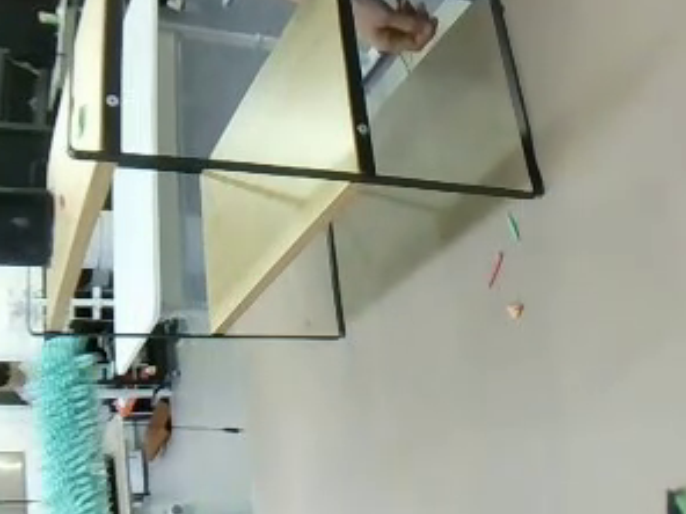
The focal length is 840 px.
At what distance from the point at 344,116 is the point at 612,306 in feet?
0.807

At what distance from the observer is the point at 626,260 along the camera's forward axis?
604 millimetres

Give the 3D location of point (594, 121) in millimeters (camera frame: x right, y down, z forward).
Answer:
(197, -108, 640)

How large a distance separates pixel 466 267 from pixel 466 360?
0.297ft

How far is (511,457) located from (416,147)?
1.030 ft

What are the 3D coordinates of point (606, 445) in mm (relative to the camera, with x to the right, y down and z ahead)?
(195, 141, 599)

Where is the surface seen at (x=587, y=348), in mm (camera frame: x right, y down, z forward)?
(190, 71, 636)

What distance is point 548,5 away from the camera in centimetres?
69.8

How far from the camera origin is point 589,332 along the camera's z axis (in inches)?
25.00

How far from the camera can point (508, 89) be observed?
696 millimetres

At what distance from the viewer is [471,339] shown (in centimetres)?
80.3

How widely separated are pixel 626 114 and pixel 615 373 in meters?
0.194

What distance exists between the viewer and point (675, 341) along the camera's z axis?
1.790 ft

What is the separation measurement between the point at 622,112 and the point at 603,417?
9.09 inches

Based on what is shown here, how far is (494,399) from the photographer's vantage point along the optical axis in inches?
29.69

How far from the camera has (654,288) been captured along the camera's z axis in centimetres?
56.9

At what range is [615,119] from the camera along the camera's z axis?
1.997 feet
